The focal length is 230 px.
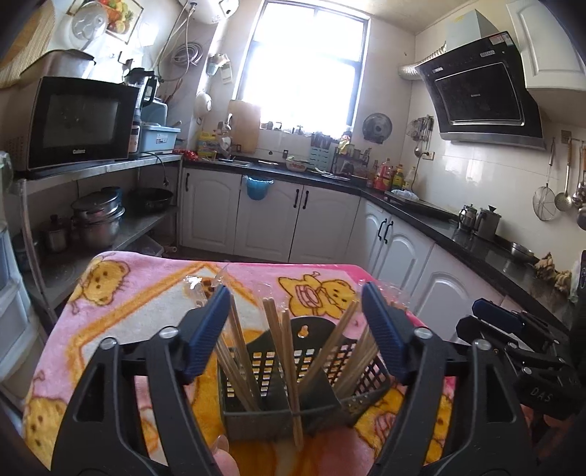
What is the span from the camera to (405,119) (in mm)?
1818

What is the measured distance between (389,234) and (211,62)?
1.864 meters

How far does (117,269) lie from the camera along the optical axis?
0.414 meters

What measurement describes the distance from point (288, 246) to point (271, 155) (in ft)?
2.791

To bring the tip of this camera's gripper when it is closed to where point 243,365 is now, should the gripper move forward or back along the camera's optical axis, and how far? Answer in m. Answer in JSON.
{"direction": "forward", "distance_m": 0.070}

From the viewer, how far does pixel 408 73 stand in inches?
60.34

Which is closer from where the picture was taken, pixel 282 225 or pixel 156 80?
pixel 156 80

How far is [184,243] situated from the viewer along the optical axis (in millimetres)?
1556

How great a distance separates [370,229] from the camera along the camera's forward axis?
4.372ft

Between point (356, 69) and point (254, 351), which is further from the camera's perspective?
point (356, 69)

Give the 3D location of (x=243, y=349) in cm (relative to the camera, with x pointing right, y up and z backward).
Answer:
(-4.8, -11.4, -19.8)

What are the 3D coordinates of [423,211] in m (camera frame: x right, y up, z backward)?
(0.698, 0.116, -1.053)

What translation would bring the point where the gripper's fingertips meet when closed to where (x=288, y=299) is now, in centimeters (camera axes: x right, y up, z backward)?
(-0.8, -11.4, -36.3)

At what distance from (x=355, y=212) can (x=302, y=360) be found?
142.2 centimetres

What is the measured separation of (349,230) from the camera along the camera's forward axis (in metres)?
1.597

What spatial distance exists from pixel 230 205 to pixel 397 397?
1417 mm

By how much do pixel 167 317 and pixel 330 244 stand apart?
1.376 m

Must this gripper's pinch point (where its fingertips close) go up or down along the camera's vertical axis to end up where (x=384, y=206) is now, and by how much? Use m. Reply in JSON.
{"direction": "up", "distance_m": 0.186}

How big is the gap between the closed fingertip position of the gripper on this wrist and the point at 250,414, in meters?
0.126

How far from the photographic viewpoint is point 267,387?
0.229 m

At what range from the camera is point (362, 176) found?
1.880 metres

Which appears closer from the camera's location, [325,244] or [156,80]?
[156,80]

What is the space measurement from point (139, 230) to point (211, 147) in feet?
3.290

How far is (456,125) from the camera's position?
108.2 centimetres

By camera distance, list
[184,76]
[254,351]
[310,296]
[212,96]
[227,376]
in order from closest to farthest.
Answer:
1. [227,376]
2. [254,351]
3. [310,296]
4. [184,76]
5. [212,96]

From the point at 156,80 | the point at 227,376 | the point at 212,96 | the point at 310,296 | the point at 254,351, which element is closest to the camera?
the point at 227,376

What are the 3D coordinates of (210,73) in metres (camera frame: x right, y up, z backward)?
(-0.689, 1.343, -1.447)
